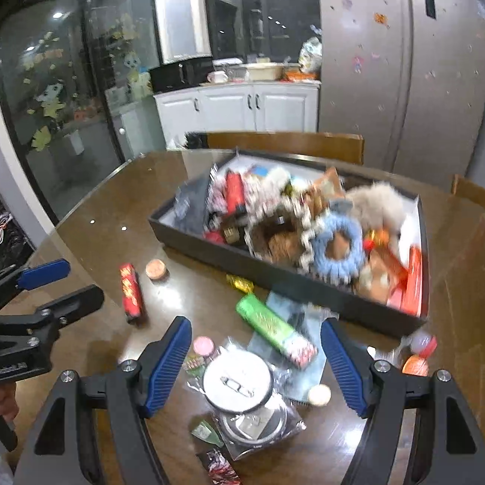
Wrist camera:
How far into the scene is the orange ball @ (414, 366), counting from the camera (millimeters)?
145 millimeters
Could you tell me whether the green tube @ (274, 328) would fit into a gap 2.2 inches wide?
yes
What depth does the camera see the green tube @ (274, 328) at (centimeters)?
19.1 centimeters
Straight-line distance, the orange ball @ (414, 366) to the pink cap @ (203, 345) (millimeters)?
189 millimeters
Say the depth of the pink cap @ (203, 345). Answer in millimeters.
190 millimeters
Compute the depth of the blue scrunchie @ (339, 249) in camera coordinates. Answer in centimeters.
20.1 centimeters
